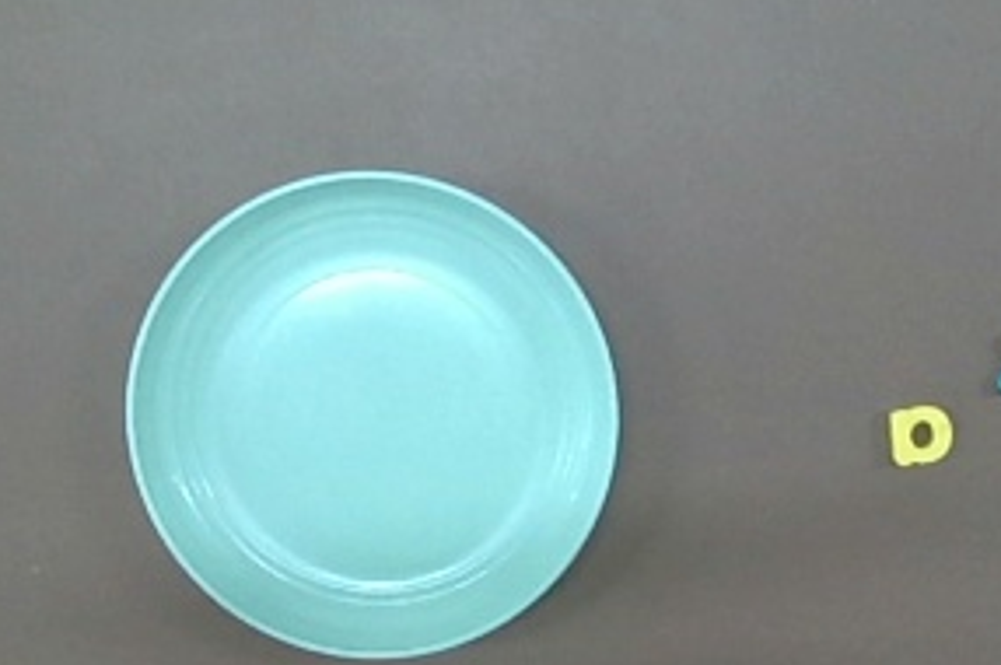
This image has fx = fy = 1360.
[request] I'm wondering whether the green plate at [372, 414] is less wide than 9.2 cm.
[reply] No
[request] How far away from the viewer does the green plate at [372, 414] sit?
[reply] 56 cm
